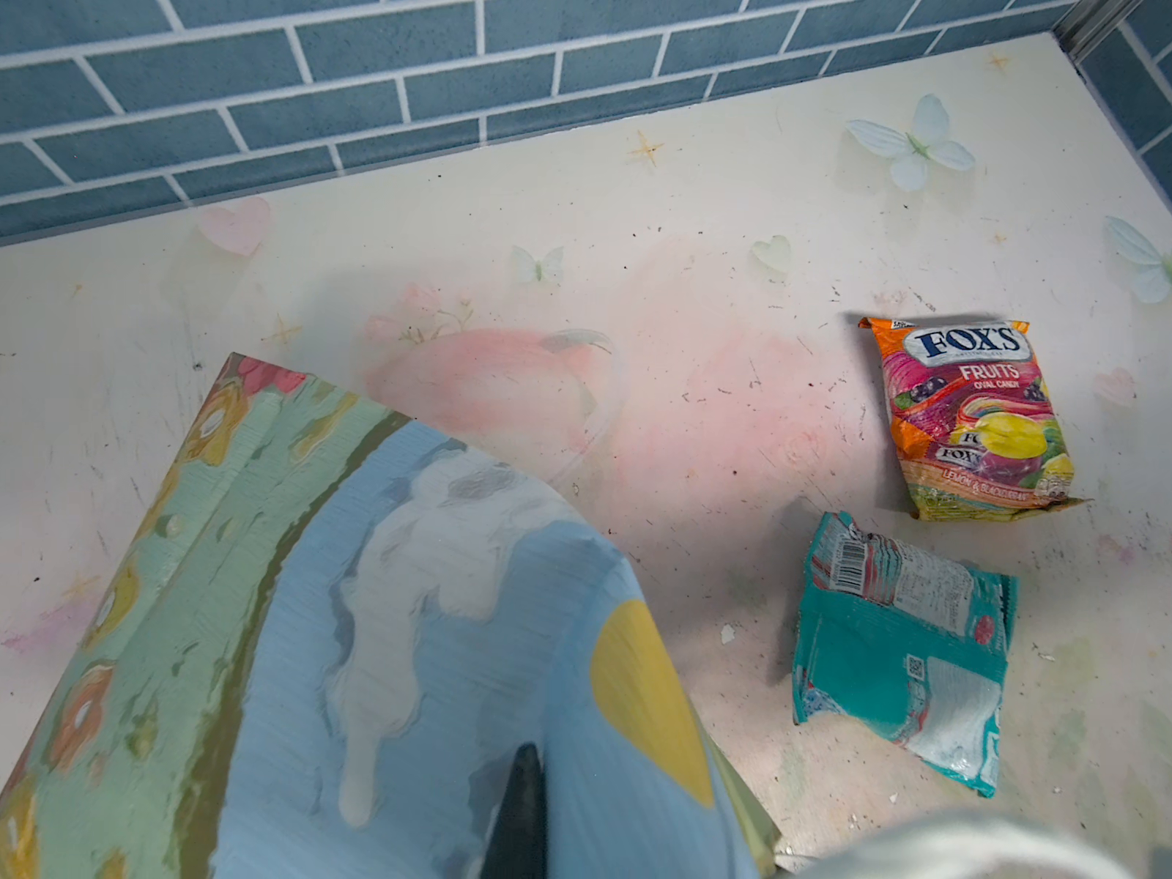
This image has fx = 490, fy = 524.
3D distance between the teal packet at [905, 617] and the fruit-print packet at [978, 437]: 13.5 centimetres
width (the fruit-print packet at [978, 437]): 11.1 centimetres
